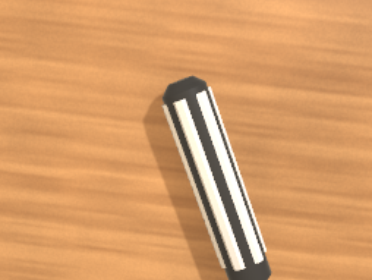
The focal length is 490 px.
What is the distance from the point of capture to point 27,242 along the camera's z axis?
0.164m

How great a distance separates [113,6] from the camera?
0.155 metres

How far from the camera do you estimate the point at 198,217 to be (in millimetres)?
167

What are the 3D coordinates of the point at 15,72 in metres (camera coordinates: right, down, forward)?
(-0.055, -0.022, 0.155)

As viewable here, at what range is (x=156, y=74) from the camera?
159mm

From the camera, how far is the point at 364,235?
0.172 m

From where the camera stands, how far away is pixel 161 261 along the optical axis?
0.554 ft

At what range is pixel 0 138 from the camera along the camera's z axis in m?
0.158

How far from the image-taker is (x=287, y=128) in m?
0.165

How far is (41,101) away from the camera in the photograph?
0.517 ft
